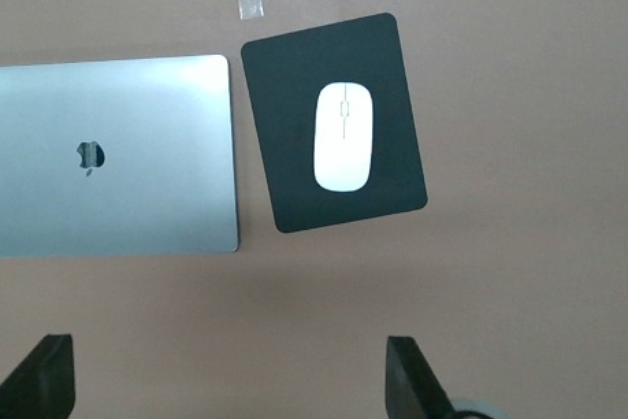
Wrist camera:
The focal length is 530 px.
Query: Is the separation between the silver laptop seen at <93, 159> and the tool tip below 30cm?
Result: Nope.
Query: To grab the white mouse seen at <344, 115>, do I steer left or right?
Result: Right.
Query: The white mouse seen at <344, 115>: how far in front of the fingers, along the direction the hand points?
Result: 396mm.
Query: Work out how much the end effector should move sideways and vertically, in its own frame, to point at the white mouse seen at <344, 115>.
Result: 93mm right and 62mm up.
